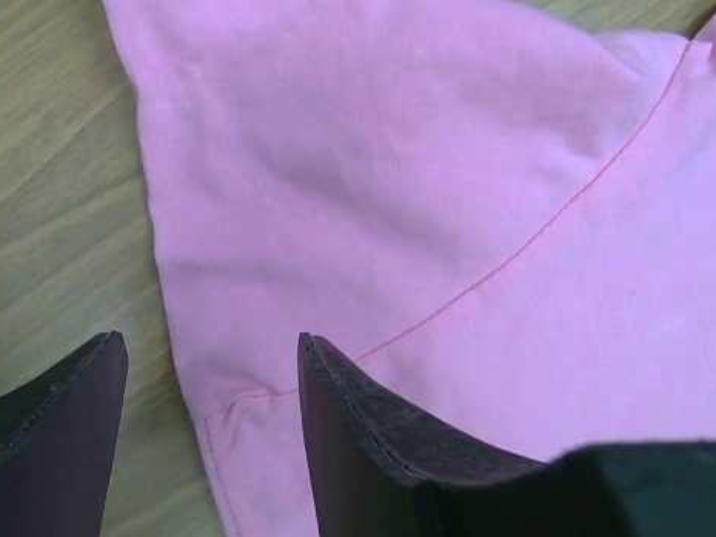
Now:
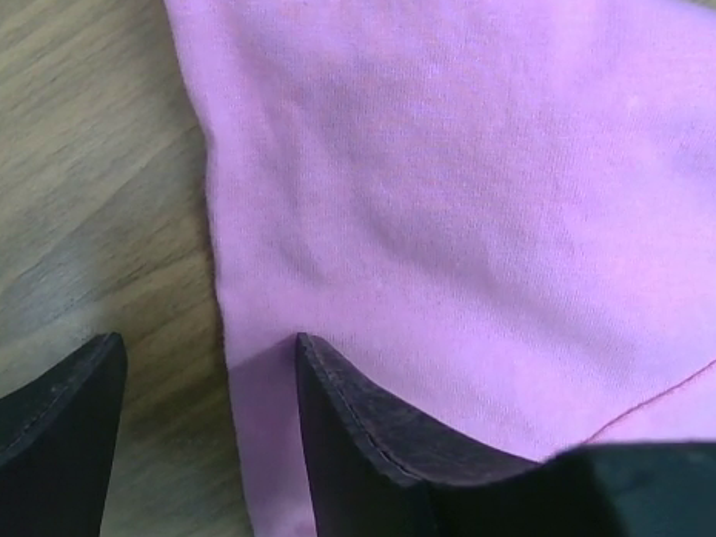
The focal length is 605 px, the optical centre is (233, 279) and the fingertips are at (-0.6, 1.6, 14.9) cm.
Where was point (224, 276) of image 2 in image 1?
[153, 196]
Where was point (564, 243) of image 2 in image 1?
[392, 157]
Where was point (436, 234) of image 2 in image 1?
[304, 157]
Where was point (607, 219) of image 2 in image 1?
[420, 137]
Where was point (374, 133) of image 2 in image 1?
[253, 83]
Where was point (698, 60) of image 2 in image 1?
[460, 20]
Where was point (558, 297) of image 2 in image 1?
[396, 199]
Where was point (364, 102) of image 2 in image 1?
[243, 62]
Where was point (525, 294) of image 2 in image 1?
[373, 199]
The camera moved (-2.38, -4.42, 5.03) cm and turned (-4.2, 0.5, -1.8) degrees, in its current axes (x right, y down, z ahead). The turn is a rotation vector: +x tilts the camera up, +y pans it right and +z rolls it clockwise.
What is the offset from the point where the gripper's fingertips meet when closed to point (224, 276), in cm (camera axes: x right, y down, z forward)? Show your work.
Same point in image 1: (153, 196)
Lens distortion: small
With the camera's turn undone = (153, 196) rotated by (4.2, -0.5, 1.8) degrees = (150, 148)
Shift in y = 148 - 276 = -128 px
Pixels from centre = 148 - 279 = -131 px
Depth = (focal length * move down - pixels from centre * move ahead) / shift = (605 * (-4.42) - (-131) * 5.03) / (-128) = (-2674.1 - (-658.93)) / (-128) = -2015.17 / (-128) = 15.7 cm
Right of the camera = (x - centre x) * depth / focal length = (224 - 233) * 15.7 / 605 = -0.2 cm
Down from the camera = (y - centre y) * depth / focal length = (276 - 279) * 15.7 / 605 = -0.1 cm
From the fingertips = (right, down, depth) - fingertips = (-0.2, -0.1, 15.7) - (-0.6, 1.6, 14.9) = (0.4, -1.7, 0.8) cm
If I closed now, would that point be between the fingertips? no
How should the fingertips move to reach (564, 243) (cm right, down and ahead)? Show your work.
Same point in image 1: (392, 157)
Lens distortion: small
With the camera's turn undone = (392, 157) rotated by (4.2, -0.5, 1.8) degrees = (394, 116)
Shift in x = 394 - 564 = -170 px
Pixels from centre = 394 - 233 = 161 px
Depth = (focal length * move right - pixels from centre * move ahead) / shift = (605 * (-2.38) - 161 * 5.03) / (-170) = (-1439.9 - 809.83) / (-170) = -2249.73 / (-170) = 13.2 cm
Right of the camera = (x - centre x) * depth / focal length = (564 - 233) * 13.2 / 605 = 7.2 cm
Down from the camera = (y - centre y) * depth / focal length = (243 - 279) * 13.2 / 605 = -0.8 cm
From the fingertips = (right, down, depth) - fingertips = (7.2, -0.8, 13.2) - (-0.6, 1.6, 14.9) = (7.8, -2.4, -1.7) cm
If I closed now, would that point be between the fingertips? no
